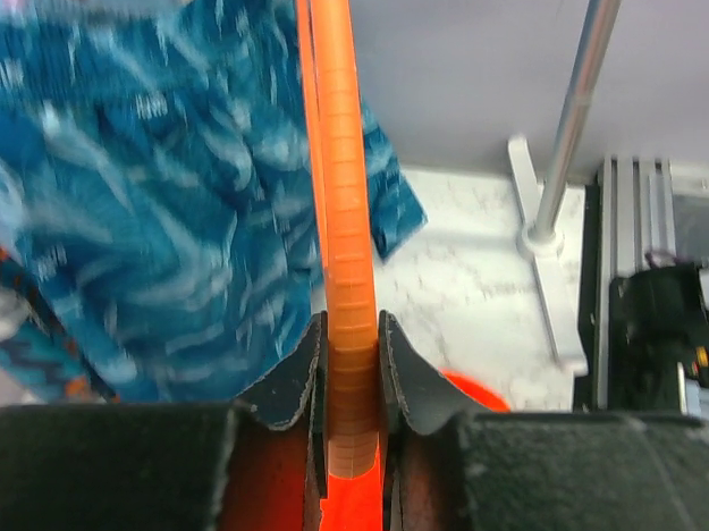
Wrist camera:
distance from the surface at 607,160 to the surface at 528,212?
Answer:
It's about 17 cm.
Need depth of the surface at 187,134 from the camera.
Answer:
The surface at 187,134 sits about 30 cm away.
Distance, the surface at 621,108 to the surface at 187,134?
Answer:
The distance is about 57 cm.
For the surface at 432,156 and the surface at 621,108, how much farther from the camera is the first?
Answer:
About 14 cm.
Is it more than 29 cm from the camera to the surface at 522,195? Return a boolean.
Answer:
true
Along the viewing direction, how far away is the surface at 466,264?
Answer:
It's roughly 61 cm from the lens.
the depth at the surface at 528,212?
Answer:
Maybe 62 cm.
Please verify whether the lens is less than 200 cm from the surface at 607,160. Return a boolean.
Answer:
true
